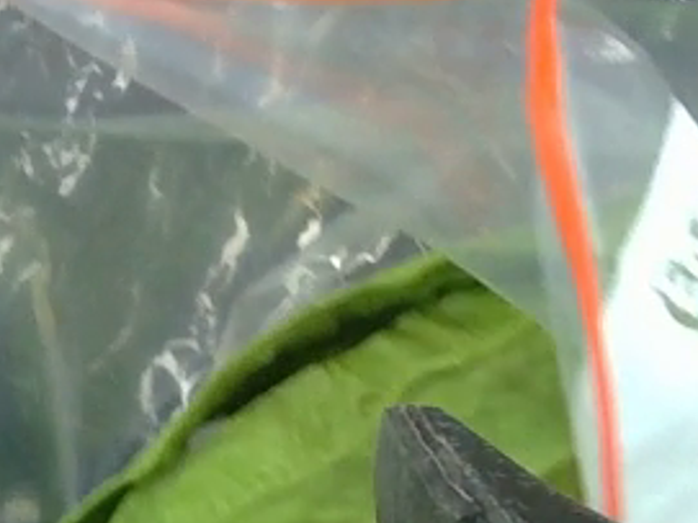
Estimate the camera's range to the point at (96,434). Report lengths in mm. Roughly is fine. Format: JSON
Answer:
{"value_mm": 447}
How distant is the point at (70,490) from the point at (181,305), in mm? Roughly is fine. Format: JSON
Answer:
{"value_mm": 89}
Identify the one closer to the camera: the point at (70,490) or the point at (508,513). Format: JSON
Answer:
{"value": "point at (508,513)"}
Looking at this photo, what's the depth of the point at (130,364), in mm? Roughly is fine. Format: JSON
Answer:
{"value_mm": 447}
How far apart are the point at (158,382) and the point at (130,364) in real space, point to point, in mm? Roughly is fine. Format: JSON
Answer:
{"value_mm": 18}
i need the depth for the point at (181,305)
Report lengths in mm. Roughly is fine. Format: JSON
Answer:
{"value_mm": 440}
